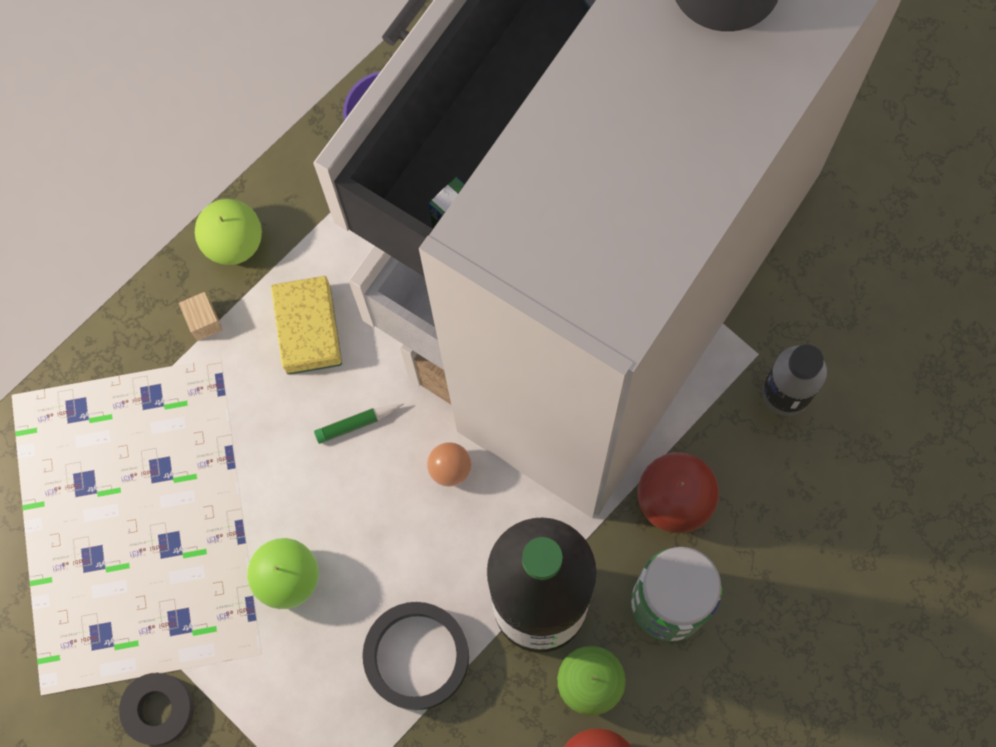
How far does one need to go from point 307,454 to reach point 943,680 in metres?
0.640

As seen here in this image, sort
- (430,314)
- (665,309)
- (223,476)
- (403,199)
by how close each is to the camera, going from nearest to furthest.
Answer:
(665,309), (403,199), (430,314), (223,476)

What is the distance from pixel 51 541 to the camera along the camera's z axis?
1.452 meters

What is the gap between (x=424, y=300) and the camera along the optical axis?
136.2 centimetres

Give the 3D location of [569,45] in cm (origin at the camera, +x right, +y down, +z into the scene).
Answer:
(4.8, -22.1, 101.0)

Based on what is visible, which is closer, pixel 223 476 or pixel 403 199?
pixel 403 199

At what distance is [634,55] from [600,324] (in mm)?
191

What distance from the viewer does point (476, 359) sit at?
1152 mm

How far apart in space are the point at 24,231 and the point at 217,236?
113.4 centimetres

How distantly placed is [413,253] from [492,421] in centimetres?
29.4

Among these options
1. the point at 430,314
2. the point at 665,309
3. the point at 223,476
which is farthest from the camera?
the point at 223,476

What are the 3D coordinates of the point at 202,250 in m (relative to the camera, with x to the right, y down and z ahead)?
(-0.294, -0.122, 1.492)

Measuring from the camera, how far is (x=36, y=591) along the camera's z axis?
4.722 feet

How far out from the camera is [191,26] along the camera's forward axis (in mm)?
2575

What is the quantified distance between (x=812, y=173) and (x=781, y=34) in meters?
0.439

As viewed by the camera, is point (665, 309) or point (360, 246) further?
point (360, 246)

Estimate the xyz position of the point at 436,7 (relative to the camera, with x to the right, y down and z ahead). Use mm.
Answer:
(-42, -252, 1033)

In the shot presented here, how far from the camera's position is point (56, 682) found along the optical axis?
141.6cm

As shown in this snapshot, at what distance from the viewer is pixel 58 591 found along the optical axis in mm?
1439

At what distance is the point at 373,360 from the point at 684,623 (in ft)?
1.370

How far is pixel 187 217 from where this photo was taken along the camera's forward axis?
248.2cm

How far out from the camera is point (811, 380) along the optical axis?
138.0 cm

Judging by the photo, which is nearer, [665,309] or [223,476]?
[665,309]
